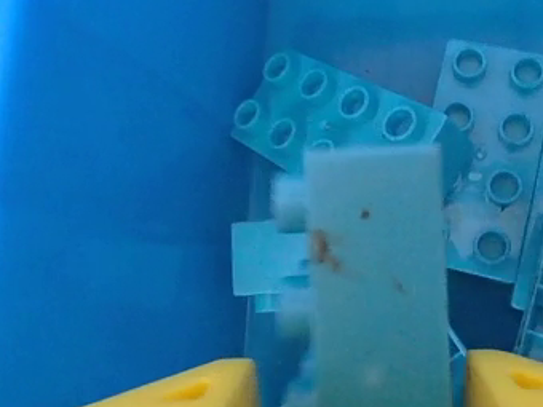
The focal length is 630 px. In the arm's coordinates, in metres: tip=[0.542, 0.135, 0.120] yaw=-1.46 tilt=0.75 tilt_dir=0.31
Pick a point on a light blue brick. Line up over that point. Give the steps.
Light blue brick: pixel (377, 305)
Going straight down, the gripper lands at: (360, 383)
Gap right in the picture ~ 0.005 m
Gap up in the picture ~ 0.010 m
Picture right, in the arm's axes = (cos(yaw), sin(yaw)) = (cos(-1.46), sin(-1.46)) = (0.111, -0.994)
Picture up, in the arm's axes = (-sin(yaw), cos(yaw)) = (0.994, 0.111)
Move = gap right * picture right + gap up * picture up = 0.005 * (0.111, -0.994) + 0.010 * (0.994, 0.111) = (0.010, -0.004) m
Target = tip + move = (0.542, 0.135) + (0.010, -0.004) = (0.552, 0.131) m
Length of the move = sqrt(0.010**2 + (-0.004)**2) = 0.011 m
Lined up to begin with (within 0.02 m)? 0.011 < 0.02, so yes
